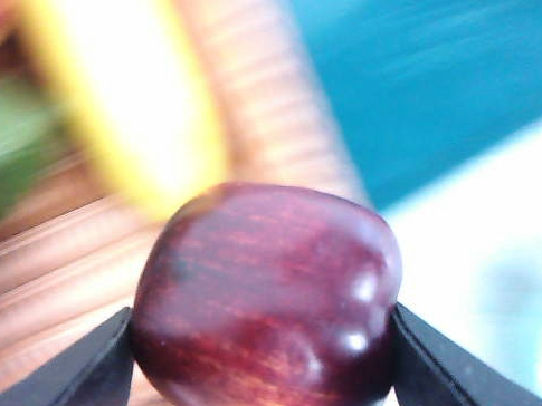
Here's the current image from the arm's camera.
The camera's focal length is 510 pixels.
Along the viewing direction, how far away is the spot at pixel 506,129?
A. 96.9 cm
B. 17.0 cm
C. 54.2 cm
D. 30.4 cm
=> D
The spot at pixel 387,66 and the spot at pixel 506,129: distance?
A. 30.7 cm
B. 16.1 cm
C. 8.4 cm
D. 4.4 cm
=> C
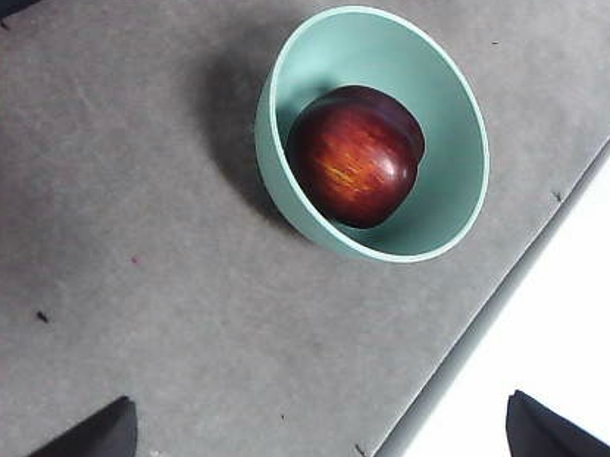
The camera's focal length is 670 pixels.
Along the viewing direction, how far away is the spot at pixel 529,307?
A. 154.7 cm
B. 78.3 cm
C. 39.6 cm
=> C
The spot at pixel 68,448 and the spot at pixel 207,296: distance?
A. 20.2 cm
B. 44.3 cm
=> A
